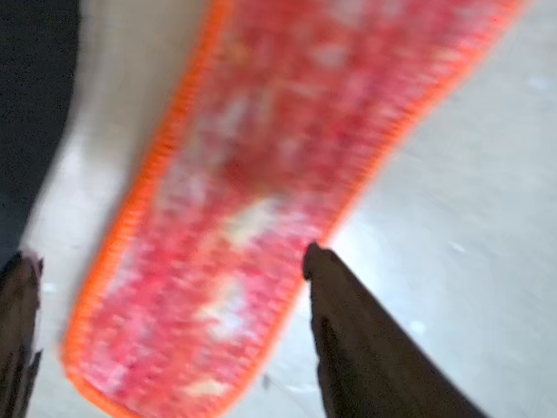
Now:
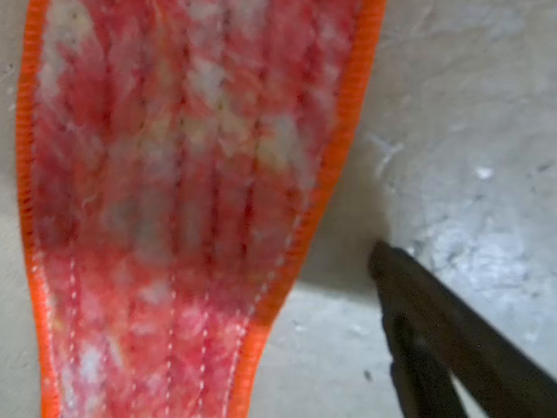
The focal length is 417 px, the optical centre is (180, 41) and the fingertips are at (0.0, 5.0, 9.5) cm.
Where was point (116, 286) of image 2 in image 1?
[293, 39]
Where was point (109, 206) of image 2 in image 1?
out of view
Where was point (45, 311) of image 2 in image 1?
[212, 43]
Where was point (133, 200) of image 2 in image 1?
out of view
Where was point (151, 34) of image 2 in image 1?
out of view
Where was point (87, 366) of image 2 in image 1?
[227, 117]
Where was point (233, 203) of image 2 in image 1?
out of view
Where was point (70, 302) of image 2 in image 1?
[242, 41]
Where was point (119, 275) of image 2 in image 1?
[302, 28]
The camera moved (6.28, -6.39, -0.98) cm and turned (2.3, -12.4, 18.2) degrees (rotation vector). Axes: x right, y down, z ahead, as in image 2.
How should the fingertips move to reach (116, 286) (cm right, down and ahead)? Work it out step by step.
Match in image 1: (293, 39)
Lens distortion: small
With the camera's turn undone = (293, 39) rotated by (-2.3, 12.4, -18.2) degrees = (392, 3)
Parallax in y = 3 - 286 = -283 px
Pixels from centre = 3 - 41 = -38 px
Depth = (focal length * move down - pixels from centre * move ahead) / parallax = (417 * (-6.39) - (-38) * (-0.98)) / (-283) = (-2664.63 - 37.24) / (-283) = -2701.87 / (-283) = 9.5 cm
Right of the camera ≈ -1.5 cm
Down from the camera ≈ 5.3 cm
Offset = (right, down, depth) - fingertips = (-1.5, 5.3, 9.5) - (0.0, 5.0, 9.5) = (-1.5, 0.3, 0.0) cm
Would closing now pinch that exact spot? yes
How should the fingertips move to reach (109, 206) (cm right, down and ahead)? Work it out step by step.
Match in image 1: out of view, so can't triangulate
Depth by eye ≈ 9.7 cm
Right of the camera ≈ -1.6 cm
Down from the camera ≈ 3.6 cm
Offset = (right, down, depth) - fingertips = (-1.6, 3.6, 9.7) - (0.0, 5.0, 9.5) = (-1.6, -1.4, 0.2) cm
Would closing now pinch that exact spot? maybe
